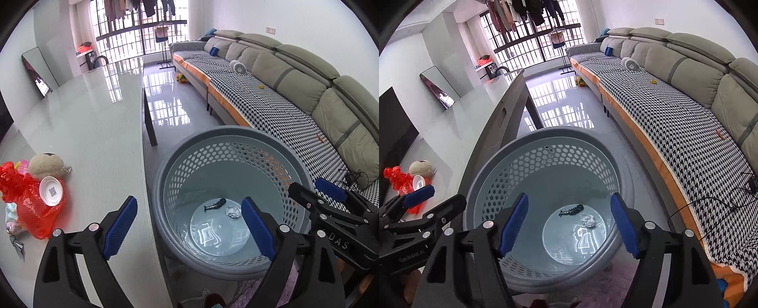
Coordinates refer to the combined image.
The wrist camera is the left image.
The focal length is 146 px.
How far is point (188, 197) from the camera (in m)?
0.346
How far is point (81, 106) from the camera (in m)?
0.333
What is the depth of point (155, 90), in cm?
196.7
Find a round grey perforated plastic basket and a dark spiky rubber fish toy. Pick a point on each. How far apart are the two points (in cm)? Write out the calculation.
Round grey perforated plastic basket: pixel (265, 144), depth ≈ 26.7 cm
Dark spiky rubber fish toy: pixel (215, 204), depth ≈ 43.5 cm
Gap in the image plane ≈ 18.8 cm
Depth gap = 43.5 − 26.7 = 16.8 cm
Straight-line distance = √(gap in the image plane² + depth gap²) = √(18.8² + 16.8²) = 25.2 cm
